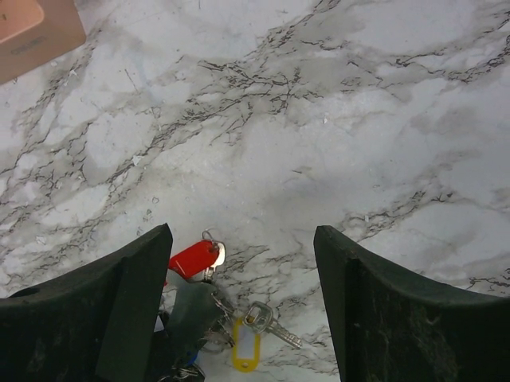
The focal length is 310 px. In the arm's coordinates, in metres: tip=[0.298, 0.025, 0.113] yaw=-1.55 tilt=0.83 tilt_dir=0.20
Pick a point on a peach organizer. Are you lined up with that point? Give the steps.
Peach organizer: pixel (40, 29)
Where the gripper would land, going straight down: (269, 207)
Gap right in the image ≈ -0.160 m
Gap up in the image ≈ 0.129 m
Image right, in the arm's axes = (cos(yaw), sin(yaw)) = (cos(-1.55), sin(-1.55)) = (0.021, -1.000)
Image up, in the arm's axes = (-sin(yaw), cos(yaw)) = (1.000, 0.021)
Move = gap right * image right + gap up * image up = -0.160 * (0.021, -1.000) + 0.129 * (1.000, 0.021) = (0.126, 0.163) m
Goal = tip + move = (0.298, 0.025) + (0.126, 0.163) = (0.424, 0.188) m
Distance to move = sqrt(0.126^2 + 0.163^2) = 0.206 m
Lined up (within 0.02 m)? 0.206 >= 0.02, so no
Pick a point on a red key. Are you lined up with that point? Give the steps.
Red key: pixel (197, 258)
Where the gripper would land, going straight down: (269, 207)
Gap right in the image ≈ -0.059 m
Gap up in the image ≈ -0.043 m
Image right, in the arm's axes = (cos(yaw), sin(yaw)) = (cos(-1.55), sin(-1.55)) = (0.021, -1.000)
Image up, in the arm's axes = (-sin(yaw), cos(yaw)) = (1.000, 0.021)
Move = gap right * image right + gap up * image up = -0.059 * (0.021, -1.000) + (-0.043) * (1.000, 0.021) = (-0.044, 0.058) m
Goal = tip + move = (0.298, 0.025) + (-0.044, 0.058) = (0.254, 0.083) m
Distance to move = sqrt((-0.044)^2 + 0.058^2) = 0.073 m
Lined up (within 0.02 m)? 0.073 >= 0.02, so no
